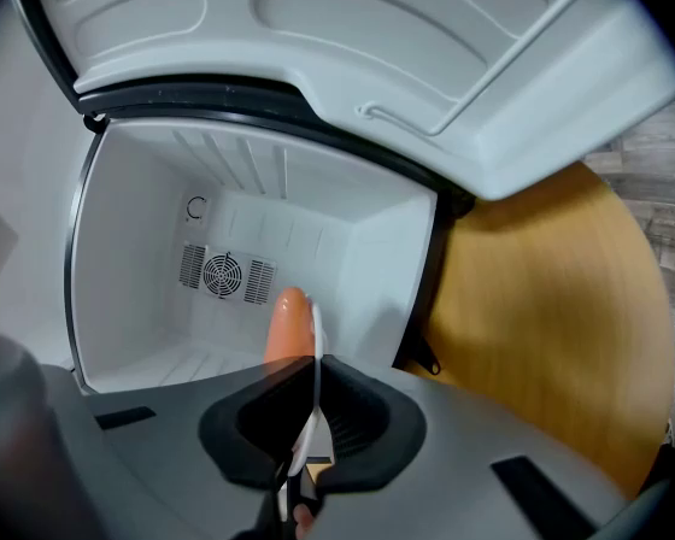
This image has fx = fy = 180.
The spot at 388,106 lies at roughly 73 mm from the camera.
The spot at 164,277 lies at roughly 289 mm from the camera.
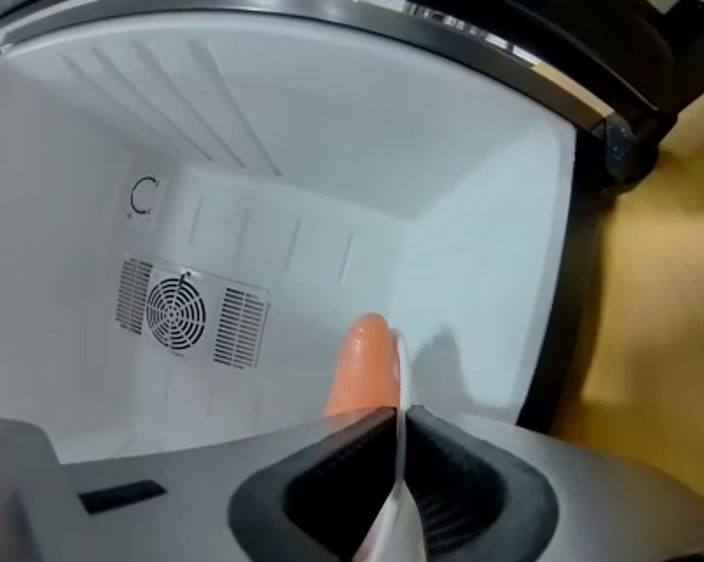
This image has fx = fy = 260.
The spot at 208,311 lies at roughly 298 mm from the camera.
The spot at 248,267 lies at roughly 299 mm from the camera.
